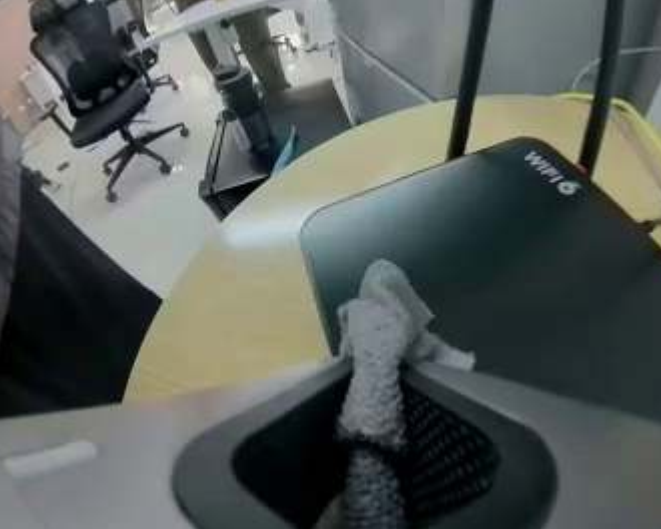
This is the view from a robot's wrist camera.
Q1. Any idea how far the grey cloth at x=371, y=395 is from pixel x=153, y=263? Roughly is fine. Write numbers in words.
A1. One hundred forty-one centimetres

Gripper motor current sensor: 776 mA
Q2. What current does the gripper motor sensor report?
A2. The gripper motor sensor reports a current of 776 mA.

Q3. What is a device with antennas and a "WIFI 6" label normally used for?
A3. It is normally used to provide a wireless network connection.

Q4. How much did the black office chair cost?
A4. Can't tell from the photo.

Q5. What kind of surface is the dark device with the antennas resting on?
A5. It is resting on a light wood-coloured tabletop with a curved edge.

